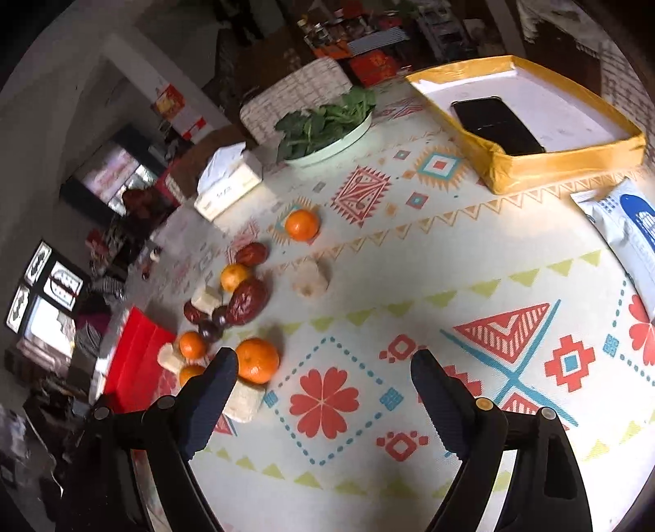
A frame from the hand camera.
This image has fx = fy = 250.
**For this image, is the surface at [475, 441] less than 5 inches away from the camera?
a: No
b: Yes**
b

**quick q: the surface at [185, 92] under 40 inches from the cam?
a: Yes
b: No**
b

**dist the surface at [292, 135] to the surface at [249, 119]?
a: 45.6 inches
b: 23.7 inches
c: 87.8 inches**
b

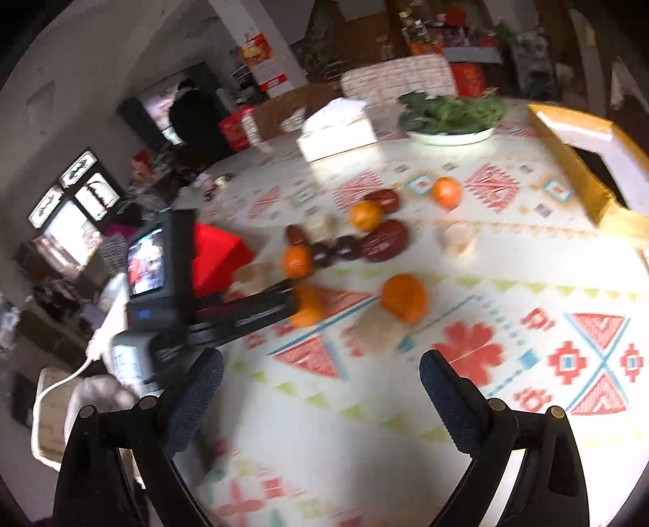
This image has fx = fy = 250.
**For this image, is the surface at [453, 315] less than 9 inches away from the camera?
a: Yes
b: No**
a

**quick q: the surface at [414, 405] under 13 inches from the cam?
a: Yes
b: No**
a

**dist the surface at [364, 138] to the surface at [453, 315]?
a: 14.5 inches
b: 23.8 inches
c: 5.4 inches
d: 8.8 inches**
a

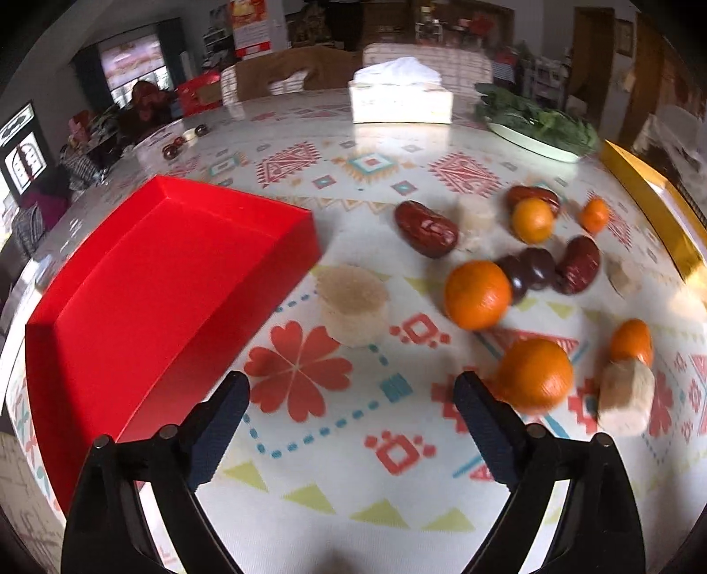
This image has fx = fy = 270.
**For this image, is the surface at [449, 197] less than 5 inches away from the camera?
a: Yes
b: No**
b

**quick q: the surface at [364, 103] under 17 inches from the cam?
a: No
b: Yes**
b

**dist the surface at [364, 103] to the surface at [220, 323]?
a: 26.5 inches
b: 12.8 inches
c: 55.1 inches**
b

